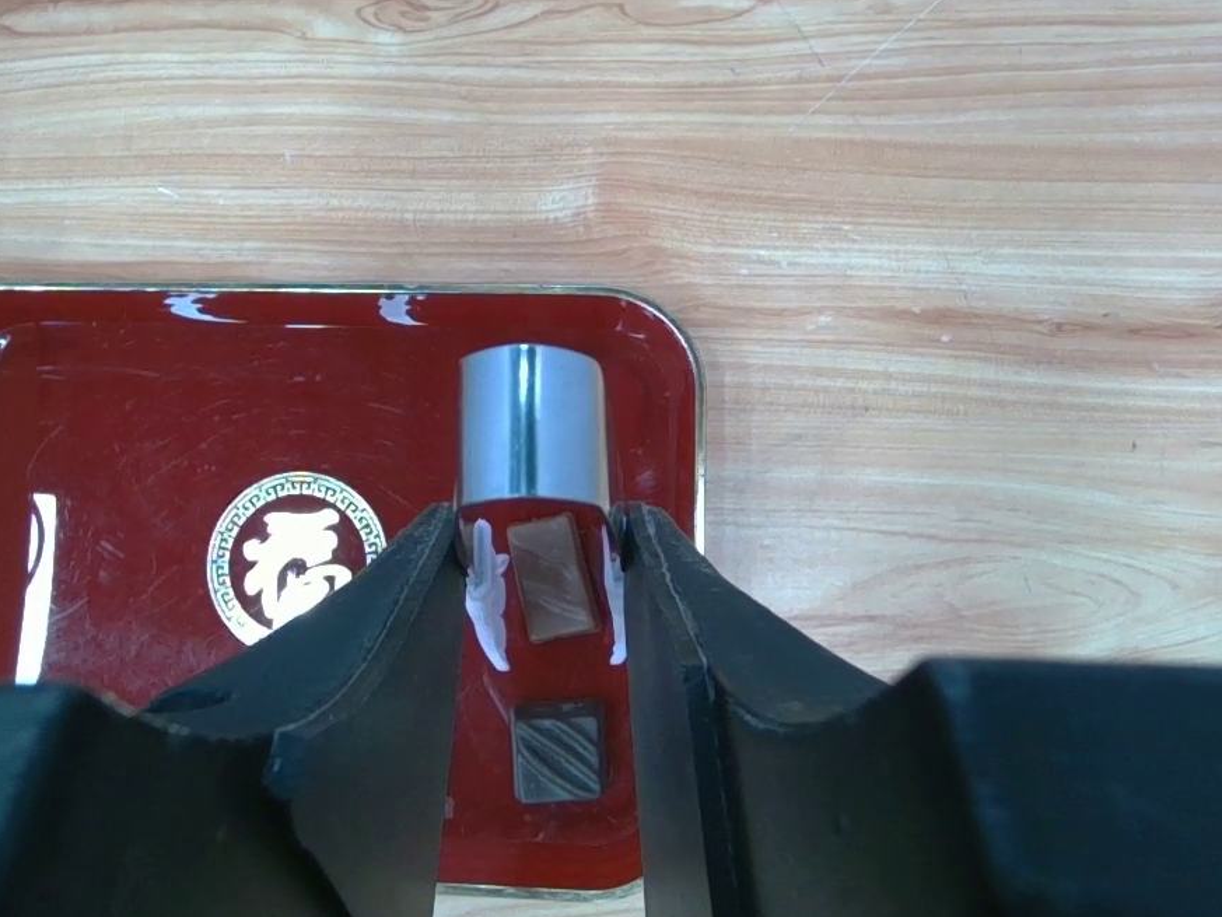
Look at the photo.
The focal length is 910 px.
<question>Please say whether the dark striped square is too wide for gripper fingers that open to 0.04 m.</question>
<answer>No</answer>
<question>Quick one: in the image, is the red tray at (79, 409) down or up from the dark striped square?</question>
<answer>Up</answer>
<question>Imagine someone sliding the dark striped square over to the red tray at (79, 409). Right or left, in the image?</question>
<answer>Left</answer>
